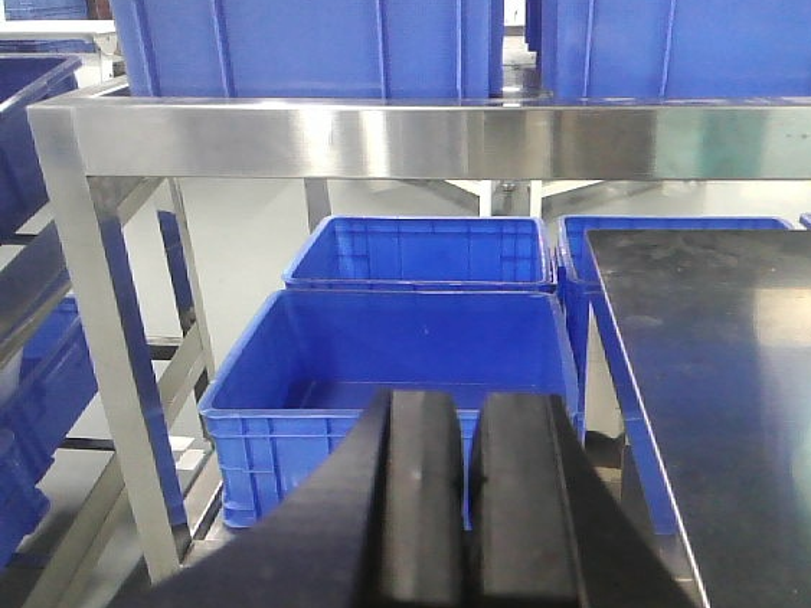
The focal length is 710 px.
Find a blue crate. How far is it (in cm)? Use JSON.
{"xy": [296, 383], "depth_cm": 107.9}
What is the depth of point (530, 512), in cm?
8.6
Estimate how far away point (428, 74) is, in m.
0.599
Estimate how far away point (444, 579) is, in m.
0.080
